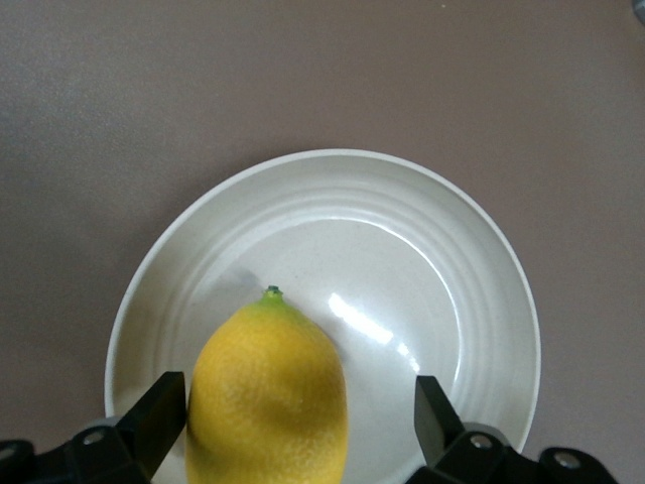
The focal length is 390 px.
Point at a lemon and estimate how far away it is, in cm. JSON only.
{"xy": [267, 398], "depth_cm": 13.1}
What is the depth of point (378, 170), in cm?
17.9
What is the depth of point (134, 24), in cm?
17.5
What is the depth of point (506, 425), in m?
0.20
